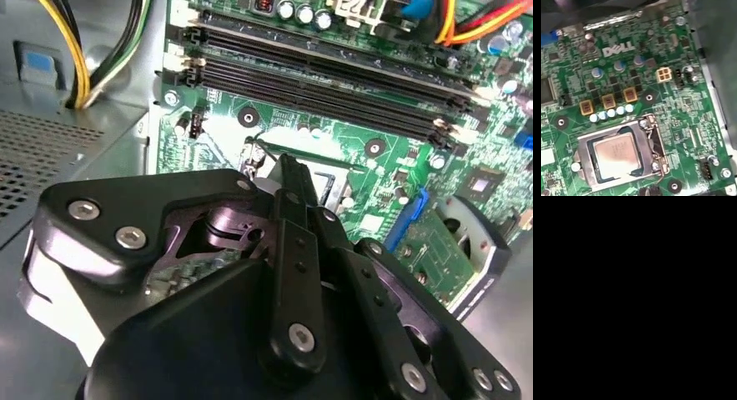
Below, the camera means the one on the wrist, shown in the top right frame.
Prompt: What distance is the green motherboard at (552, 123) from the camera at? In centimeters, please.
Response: 20.2 cm

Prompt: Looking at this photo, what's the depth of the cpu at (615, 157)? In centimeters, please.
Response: 19.6 cm

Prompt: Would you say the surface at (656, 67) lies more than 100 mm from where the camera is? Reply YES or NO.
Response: YES

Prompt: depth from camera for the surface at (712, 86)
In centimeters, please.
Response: 21.8 cm

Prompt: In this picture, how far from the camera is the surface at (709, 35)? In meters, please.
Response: 0.197 m

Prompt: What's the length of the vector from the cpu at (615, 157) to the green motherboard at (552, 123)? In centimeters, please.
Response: 6.0 cm

